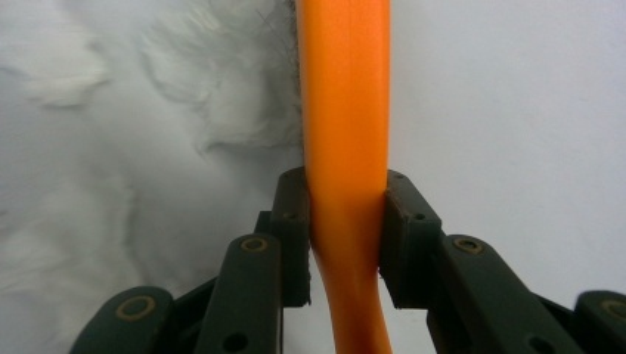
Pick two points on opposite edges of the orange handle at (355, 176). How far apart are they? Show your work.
True size ≈ 2.2 cm
Opposite edges: (308, 177), (386, 176)
Size in the image = √((386 - 308)² + (177 - 176)²) = 78 px
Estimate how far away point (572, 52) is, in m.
0.197
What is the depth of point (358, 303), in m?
0.093
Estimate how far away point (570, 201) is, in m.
0.199
